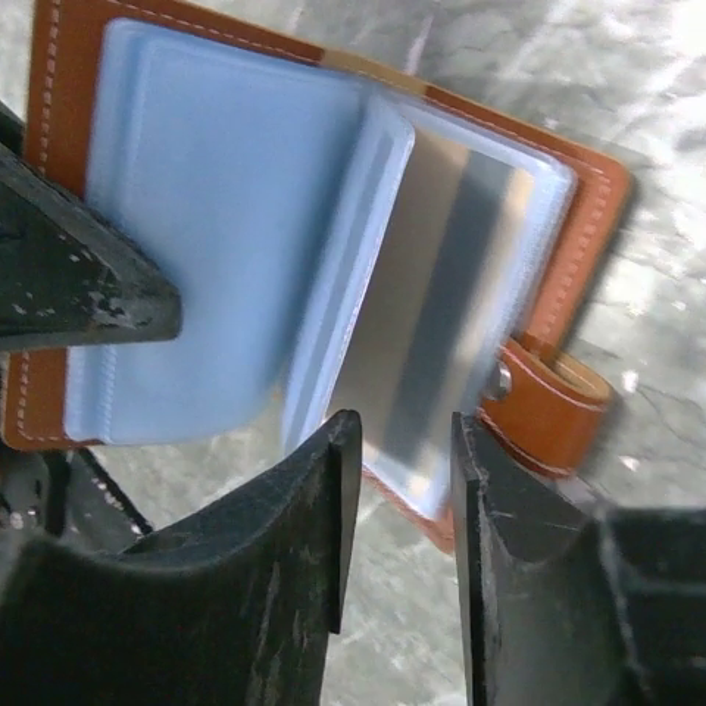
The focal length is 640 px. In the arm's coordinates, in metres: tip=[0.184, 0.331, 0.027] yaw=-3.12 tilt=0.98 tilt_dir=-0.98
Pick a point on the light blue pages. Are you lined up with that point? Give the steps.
Light blue pages: pixel (206, 221)
Where the gripper would land, going straight down: (435, 421)
Error right in the image: about -0.027 m
Error up in the image: about 0.048 m
Image right, in the arm's axes = (cos(yaw), sin(yaw)) = (cos(-3.12), sin(-3.12)) = (-1.000, -0.022)
Image up, in the arm's axes = (-sin(yaw), cos(yaw)) = (0.022, -1.000)
Move = error right * image right + error up * image up = -0.027 * (-1.000, -0.022) + 0.048 * (0.022, -1.000) = (0.028, -0.047) m
Goal = tip + move = (0.184, 0.331) + (0.028, -0.047) = (0.212, 0.284) m
Distance to move = sqrt(0.028^2 + (-0.047)^2) = 0.055 m
Lined up (within 0.02 m)? 0.055 >= 0.02, so no
